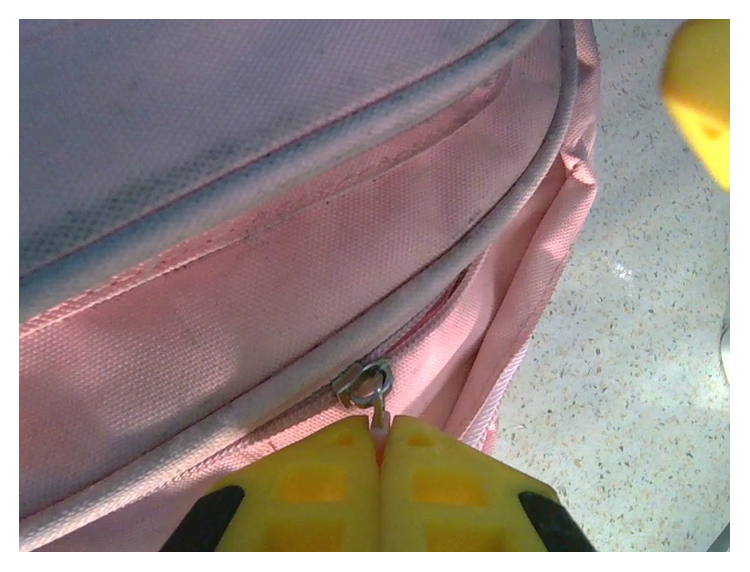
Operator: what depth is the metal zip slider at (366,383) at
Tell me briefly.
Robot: About 0.089 meters.
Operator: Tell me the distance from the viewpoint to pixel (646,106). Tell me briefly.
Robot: Close to 0.267 meters.
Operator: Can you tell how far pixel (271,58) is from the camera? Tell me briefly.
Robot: Looks like 0.074 meters.
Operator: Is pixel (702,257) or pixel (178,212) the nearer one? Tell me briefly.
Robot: The nearer one is pixel (178,212).
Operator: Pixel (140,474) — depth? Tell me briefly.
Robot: I'd say 0.072 meters.
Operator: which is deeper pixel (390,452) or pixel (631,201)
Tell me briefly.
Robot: That's pixel (631,201).
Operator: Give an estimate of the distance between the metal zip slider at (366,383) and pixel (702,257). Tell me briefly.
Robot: They're about 0.292 meters apart.
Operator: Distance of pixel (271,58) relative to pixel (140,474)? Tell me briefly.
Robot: I get 0.074 meters.
